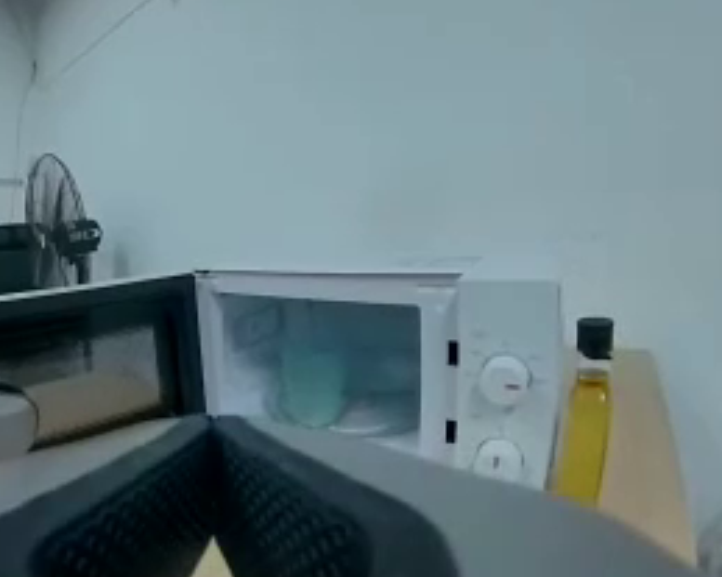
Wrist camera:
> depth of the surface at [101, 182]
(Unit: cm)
168.2 cm
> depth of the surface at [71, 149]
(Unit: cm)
176.9 cm
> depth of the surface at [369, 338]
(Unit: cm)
75.2 cm
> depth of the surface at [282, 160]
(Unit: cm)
119.7 cm
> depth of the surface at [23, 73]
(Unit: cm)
192.6 cm
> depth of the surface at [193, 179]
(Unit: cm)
138.5 cm
